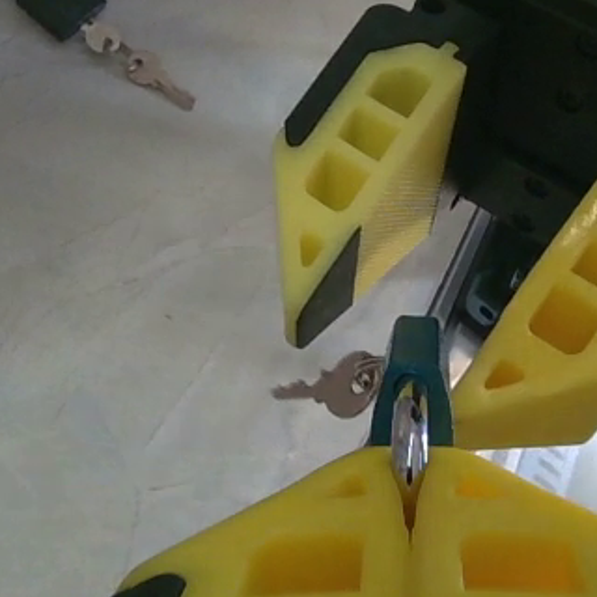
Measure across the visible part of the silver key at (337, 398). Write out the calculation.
Physical size ≈ 2.8 cm
Edges: (324, 370), (347, 419)
Size in the image = sqrt((347 - 324)^2 + (419 - 370)^2) = 54 px
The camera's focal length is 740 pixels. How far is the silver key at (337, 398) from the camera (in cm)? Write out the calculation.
Depth = focal length * physical size / size in the image = 740 * 2.8 / 54 = 38.4 cm
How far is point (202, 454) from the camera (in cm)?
32.9
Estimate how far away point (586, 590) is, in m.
0.062
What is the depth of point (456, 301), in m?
0.447
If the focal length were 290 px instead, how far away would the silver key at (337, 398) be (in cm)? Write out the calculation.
Depth = focal length * physical size / size in the image = 290 * 2.8 / 54 = 15.0 cm
